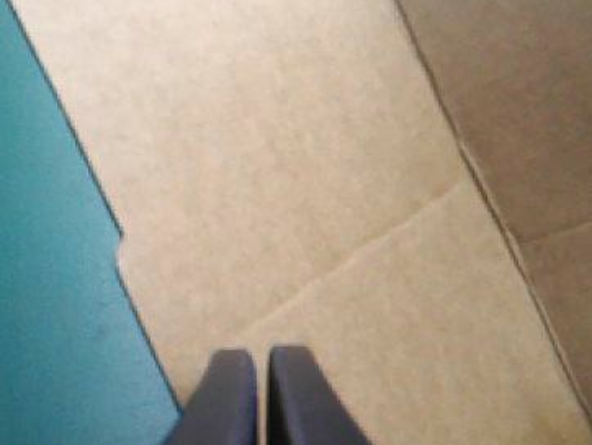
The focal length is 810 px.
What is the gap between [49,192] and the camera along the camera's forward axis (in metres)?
0.42

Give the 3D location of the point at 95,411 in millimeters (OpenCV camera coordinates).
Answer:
(-87, 82, 352)

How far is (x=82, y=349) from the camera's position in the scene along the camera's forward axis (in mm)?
369

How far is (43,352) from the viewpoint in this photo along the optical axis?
36.6 centimetres

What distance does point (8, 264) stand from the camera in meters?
0.39

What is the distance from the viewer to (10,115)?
45.2cm

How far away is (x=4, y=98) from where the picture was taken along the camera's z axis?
46.0 centimetres

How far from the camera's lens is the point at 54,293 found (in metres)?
0.39

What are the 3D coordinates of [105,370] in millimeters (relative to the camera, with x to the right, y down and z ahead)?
(-86, 67, 364)

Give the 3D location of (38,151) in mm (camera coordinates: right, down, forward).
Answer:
(-142, -39, 438)

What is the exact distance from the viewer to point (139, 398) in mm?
357

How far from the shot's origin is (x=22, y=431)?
0.34 metres
